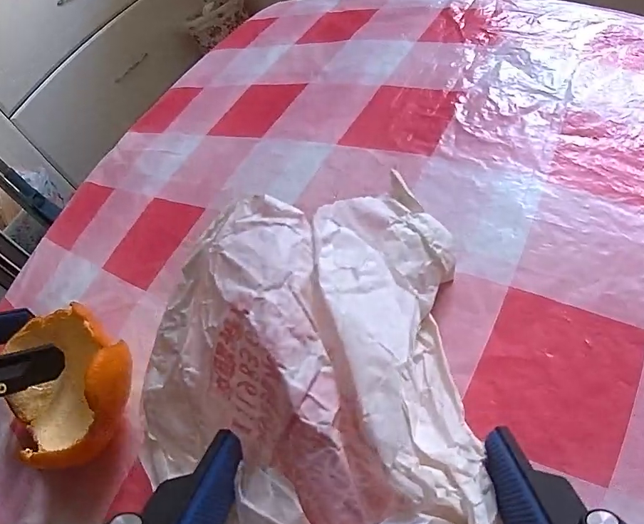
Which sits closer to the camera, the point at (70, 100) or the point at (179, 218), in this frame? the point at (179, 218)
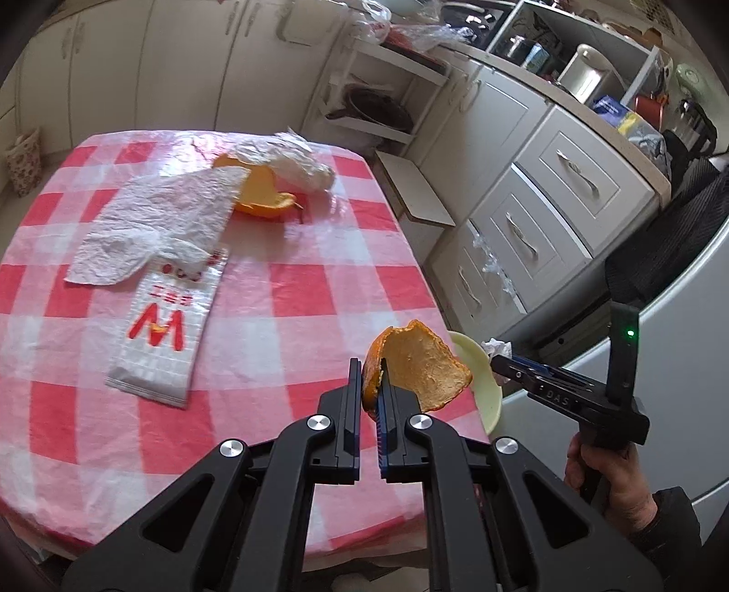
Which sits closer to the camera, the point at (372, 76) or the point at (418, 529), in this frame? the point at (418, 529)
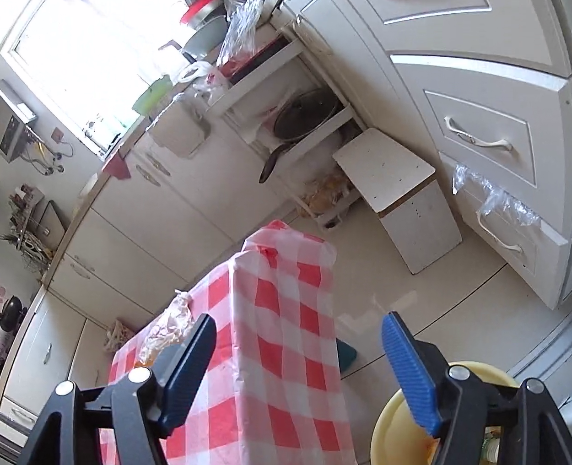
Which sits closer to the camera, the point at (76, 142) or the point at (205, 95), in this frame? the point at (205, 95)
